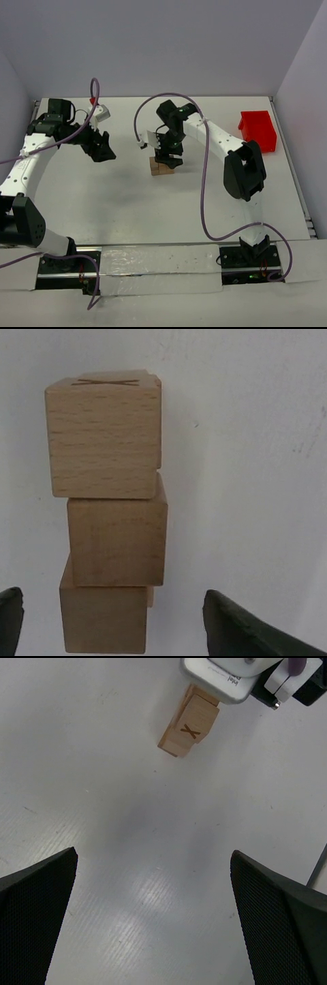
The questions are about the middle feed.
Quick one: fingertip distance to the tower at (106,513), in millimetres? Distance is 46 millimetres.
